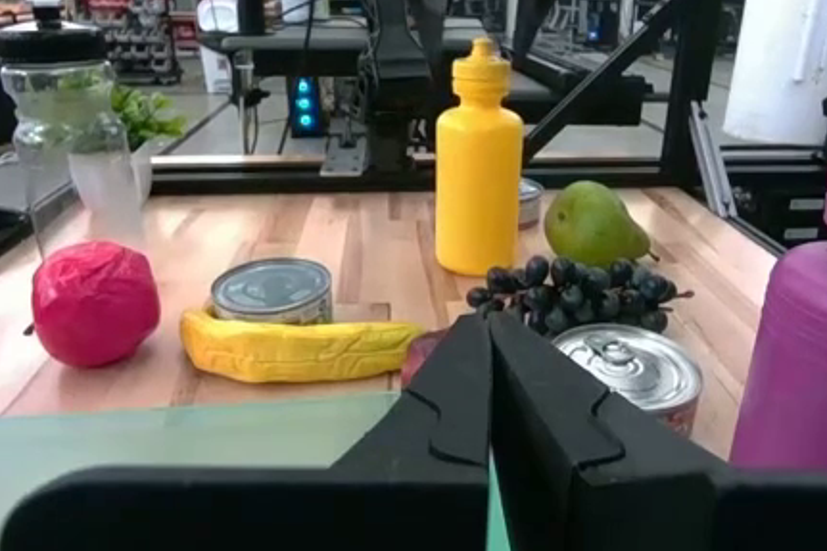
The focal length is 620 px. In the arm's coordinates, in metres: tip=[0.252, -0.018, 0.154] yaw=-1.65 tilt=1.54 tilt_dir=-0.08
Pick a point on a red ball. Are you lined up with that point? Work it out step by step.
Red ball: at (94, 300)
Going straight down, the gripper lands: below the image
Gap right in the image ≈ -0.219 m
Gap up in the image ≈ 0.240 m
Image right, in the arm's axes = (cos(yaw), sin(yaw)) = (cos(-1.65), sin(-1.65)) = (-0.079, -0.997)
Image up, in the arm's axes = (-sin(yaw), cos(yaw)) = (0.997, -0.079)
Move = gap right × image right + gap up × image up = -0.219 × (-0.079, -0.997) + 0.240 × (0.997, -0.079) = (0.257, 0.199) m
New position = tip + move = (0.252, -0.018) + (0.257, 0.199) = (0.509, 0.181) m
Distance to move = √(0.257² + 0.199²) = 0.325 m
Lined up (within 0.02 m)? 0.325 ≥ 0.02, so no
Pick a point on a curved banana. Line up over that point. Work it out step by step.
Curved banana: at (298, 348)
Going straight down, the gripper lands: below the image
Gap right in the image ≈ -0.095 m
Gap up in the image ≈ 0.235 m
Image right, in the arm's axes = (cos(yaw), sin(yaw)) = (cos(-1.65), sin(-1.65)) = (-0.079, -0.997)
Image up, in the arm's axes = (-sin(yaw), cos(yaw)) = (0.997, -0.079)
Move = gap right × image right + gap up × image up = -0.095 × (-0.079, -0.997) + 0.235 × (0.997, -0.079) = (0.242, 0.076) m
New position = tip + move = (0.252, -0.018) + (0.242, 0.076) = (0.494, 0.058) m
Distance to move = √(0.242² + 0.076²) = 0.254 m
Lined up already (within 0.02 m)? 0.254 ≥ 0.02, so no
